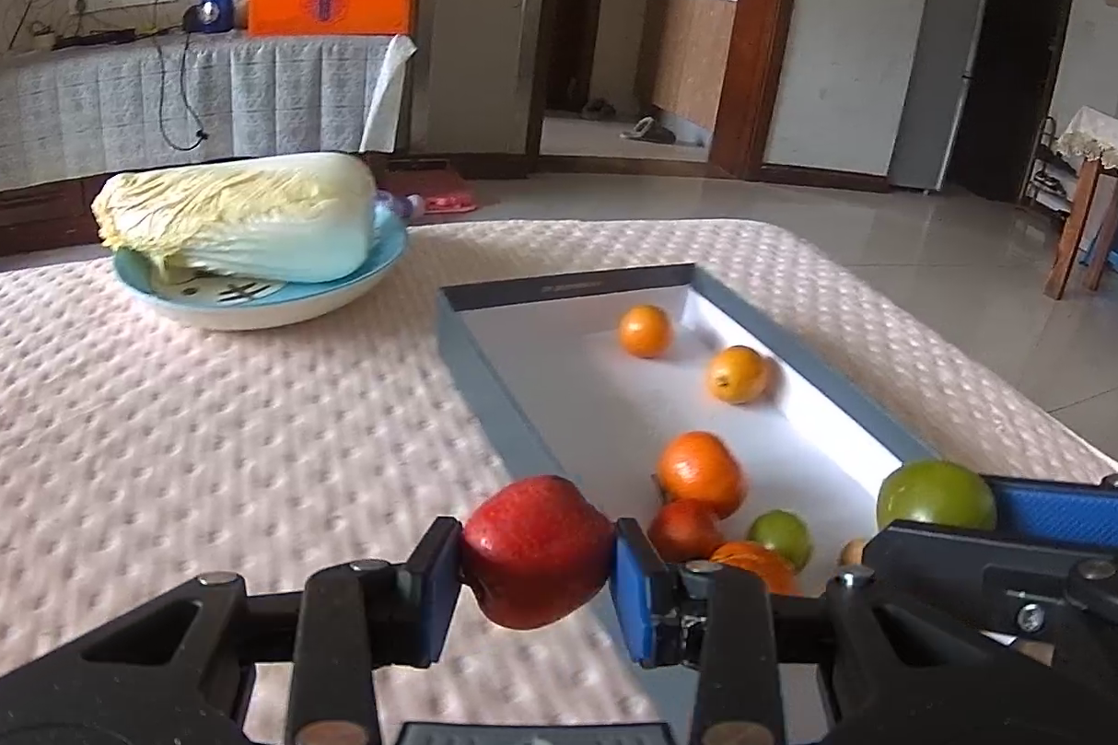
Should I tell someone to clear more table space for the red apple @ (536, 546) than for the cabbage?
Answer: no
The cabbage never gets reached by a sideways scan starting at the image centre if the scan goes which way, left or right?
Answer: right
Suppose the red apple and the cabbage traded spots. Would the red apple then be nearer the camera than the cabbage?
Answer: no
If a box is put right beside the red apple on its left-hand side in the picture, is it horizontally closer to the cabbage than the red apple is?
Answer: yes
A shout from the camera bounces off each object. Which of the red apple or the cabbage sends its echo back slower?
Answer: the cabbage
